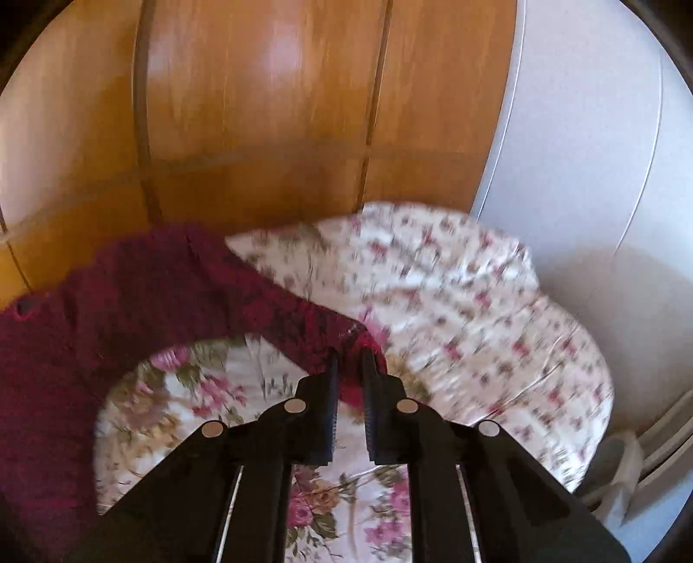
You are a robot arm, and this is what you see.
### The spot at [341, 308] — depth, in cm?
34.3

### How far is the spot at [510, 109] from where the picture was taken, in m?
0.450

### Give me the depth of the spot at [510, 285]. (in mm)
413

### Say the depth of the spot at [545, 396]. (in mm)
259

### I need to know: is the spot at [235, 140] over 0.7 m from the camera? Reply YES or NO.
NO.

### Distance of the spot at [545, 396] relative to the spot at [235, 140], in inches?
22.6

